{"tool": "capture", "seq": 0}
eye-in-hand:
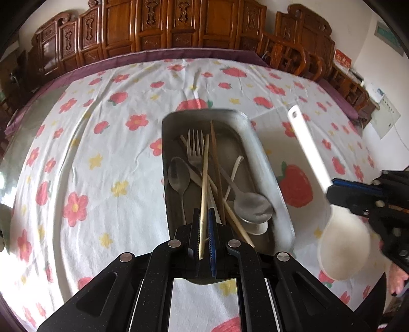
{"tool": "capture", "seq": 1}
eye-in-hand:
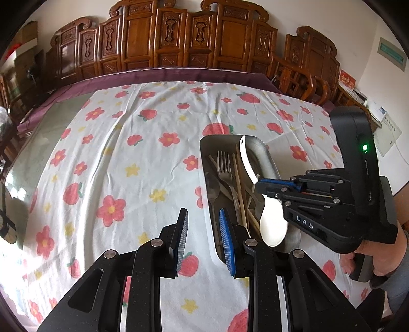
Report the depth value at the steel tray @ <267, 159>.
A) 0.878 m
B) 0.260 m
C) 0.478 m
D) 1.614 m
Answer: B
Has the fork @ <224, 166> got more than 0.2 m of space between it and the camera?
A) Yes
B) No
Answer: A
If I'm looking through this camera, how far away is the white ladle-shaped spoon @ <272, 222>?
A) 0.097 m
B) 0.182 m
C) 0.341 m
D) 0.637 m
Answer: B
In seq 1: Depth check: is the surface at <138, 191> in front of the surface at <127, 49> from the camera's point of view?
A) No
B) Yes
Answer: B
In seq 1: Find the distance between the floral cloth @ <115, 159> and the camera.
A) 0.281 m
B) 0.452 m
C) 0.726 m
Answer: A
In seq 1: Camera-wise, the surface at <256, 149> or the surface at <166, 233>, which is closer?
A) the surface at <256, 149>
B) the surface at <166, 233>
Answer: B
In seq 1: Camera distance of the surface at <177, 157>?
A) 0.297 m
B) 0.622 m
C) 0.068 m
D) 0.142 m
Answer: A
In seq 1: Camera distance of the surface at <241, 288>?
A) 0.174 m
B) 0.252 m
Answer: A
